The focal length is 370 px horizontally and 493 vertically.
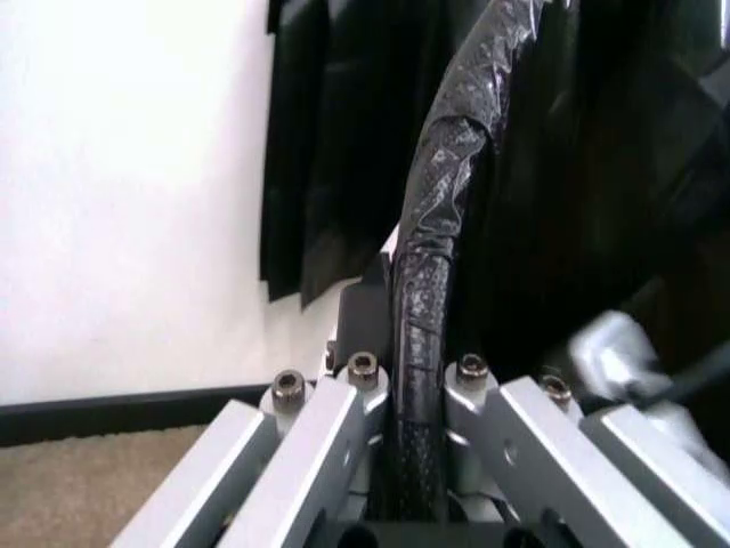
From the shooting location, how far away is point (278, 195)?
0.419 m

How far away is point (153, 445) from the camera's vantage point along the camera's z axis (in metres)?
0.532

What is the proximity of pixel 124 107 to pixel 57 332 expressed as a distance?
229mm

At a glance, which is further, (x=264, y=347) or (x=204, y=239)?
(x=264, y=347)

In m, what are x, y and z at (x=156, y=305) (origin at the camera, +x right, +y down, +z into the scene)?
(-0.261, 0.026, 0.470)

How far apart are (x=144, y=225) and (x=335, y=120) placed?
24.0 cm

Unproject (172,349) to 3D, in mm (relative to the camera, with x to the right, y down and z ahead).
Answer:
(-259, 74, 505)

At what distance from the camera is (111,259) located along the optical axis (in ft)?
1.395

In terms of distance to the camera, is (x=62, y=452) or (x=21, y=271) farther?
(x=62, y=452)

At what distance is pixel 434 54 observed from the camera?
1.301 ft

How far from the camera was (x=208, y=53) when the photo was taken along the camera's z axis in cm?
37.5

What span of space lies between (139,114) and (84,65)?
5.2 centimetres

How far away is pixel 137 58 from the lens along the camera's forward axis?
356mm

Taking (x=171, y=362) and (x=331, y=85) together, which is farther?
(x=171, y=362)

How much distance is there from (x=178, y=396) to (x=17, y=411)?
0.182 metres

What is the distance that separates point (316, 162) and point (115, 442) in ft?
1.383

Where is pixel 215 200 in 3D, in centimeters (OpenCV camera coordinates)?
(-17.5, -7.0, 44.0)

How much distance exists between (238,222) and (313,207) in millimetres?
113

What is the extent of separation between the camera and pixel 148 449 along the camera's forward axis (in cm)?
52.7

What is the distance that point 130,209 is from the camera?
16.15 inches

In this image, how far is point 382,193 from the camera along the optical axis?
45.5 cm
